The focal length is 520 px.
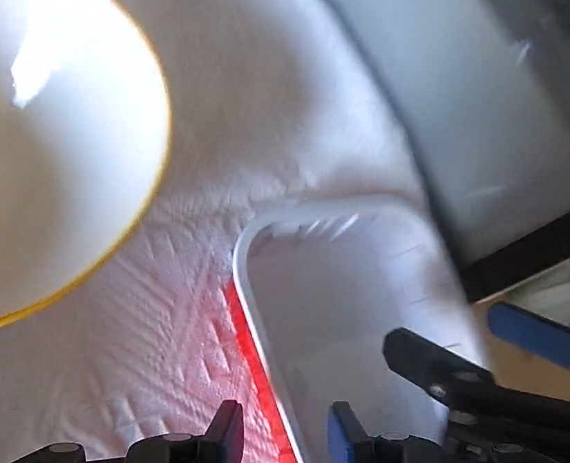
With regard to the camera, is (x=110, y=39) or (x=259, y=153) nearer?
(x=110, y=39)

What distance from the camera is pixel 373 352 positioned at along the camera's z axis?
0.825 feet

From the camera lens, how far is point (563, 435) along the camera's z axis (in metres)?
0.148

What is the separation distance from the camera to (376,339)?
0.837 feet

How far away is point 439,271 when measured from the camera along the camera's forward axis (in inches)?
10.61

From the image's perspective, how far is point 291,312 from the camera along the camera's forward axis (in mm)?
239

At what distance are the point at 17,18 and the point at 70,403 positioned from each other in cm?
14.9

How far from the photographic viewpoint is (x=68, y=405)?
17.1cm

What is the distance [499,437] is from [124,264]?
0.159 m

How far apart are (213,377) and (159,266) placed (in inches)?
2.03

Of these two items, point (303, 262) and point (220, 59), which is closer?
point (303, 262)

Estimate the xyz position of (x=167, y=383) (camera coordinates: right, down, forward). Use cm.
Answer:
(-4.6, 5.8, 19.3)

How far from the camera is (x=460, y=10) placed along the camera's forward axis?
0.842 ft

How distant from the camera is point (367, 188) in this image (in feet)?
0.930

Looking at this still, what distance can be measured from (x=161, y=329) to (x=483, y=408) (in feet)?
0.417

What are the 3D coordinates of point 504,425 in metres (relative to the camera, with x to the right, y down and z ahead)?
(0.077, 0.066, 0.161)

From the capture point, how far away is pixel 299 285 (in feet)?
0.809

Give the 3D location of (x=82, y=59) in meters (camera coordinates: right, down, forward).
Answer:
(-0.077, -0.068, 0.184)

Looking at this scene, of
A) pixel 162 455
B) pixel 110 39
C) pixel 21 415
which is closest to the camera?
pixel 162 455

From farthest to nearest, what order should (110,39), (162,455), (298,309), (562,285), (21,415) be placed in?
(562,285) → (298,309) → (110,39) → (21,415) → (162,455)

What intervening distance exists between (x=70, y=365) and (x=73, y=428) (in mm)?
23

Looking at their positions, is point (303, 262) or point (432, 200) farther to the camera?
point (432, 200)
